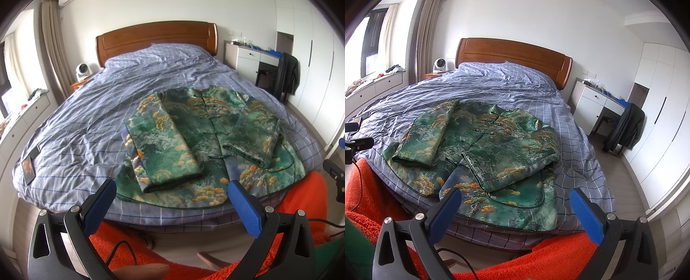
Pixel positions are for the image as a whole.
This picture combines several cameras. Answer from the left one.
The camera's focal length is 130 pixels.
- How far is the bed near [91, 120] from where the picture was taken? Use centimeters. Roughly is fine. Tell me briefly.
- The bed near [91, 120] sits 53 cm from the camera.
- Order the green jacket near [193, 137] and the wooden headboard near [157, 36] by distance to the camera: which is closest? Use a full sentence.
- Checking the green jacket near [193, 137] against the wooden headboard near [157, 36], the one with less depth is the green jacket.
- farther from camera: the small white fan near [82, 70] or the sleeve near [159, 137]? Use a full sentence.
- As for the small white fan near [82, 70] and the sleeve near [159, 137], the farther away is the small white fan.
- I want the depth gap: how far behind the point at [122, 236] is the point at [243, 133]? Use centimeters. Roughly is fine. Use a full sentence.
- Measured from the camera, the point at [243, 133] sits behind the point at [122, 236] by 13 cm.
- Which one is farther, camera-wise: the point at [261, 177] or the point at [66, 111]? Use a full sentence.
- As for the point at [261, 177] and the point at [66, 111], the farther away is the point at [66, 111].
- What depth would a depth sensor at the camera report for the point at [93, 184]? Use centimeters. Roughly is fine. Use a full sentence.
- The range from the camera to the point at [93, 184] is 30 cm.
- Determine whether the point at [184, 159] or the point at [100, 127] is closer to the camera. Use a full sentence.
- For the point at [184, 159] versus the point at [100, 127], closer to the camera is the point at [184, 159].
